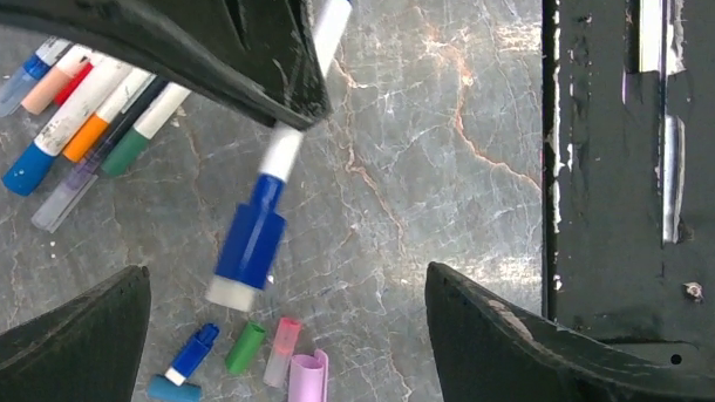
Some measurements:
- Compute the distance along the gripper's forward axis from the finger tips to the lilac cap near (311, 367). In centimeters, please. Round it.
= 4
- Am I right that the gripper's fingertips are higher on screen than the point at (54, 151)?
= no
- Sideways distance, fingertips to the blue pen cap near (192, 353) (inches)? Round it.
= left: 2
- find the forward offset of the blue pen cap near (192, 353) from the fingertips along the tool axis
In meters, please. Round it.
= 0.04
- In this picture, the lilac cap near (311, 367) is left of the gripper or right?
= right
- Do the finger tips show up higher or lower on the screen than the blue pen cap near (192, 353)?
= higher
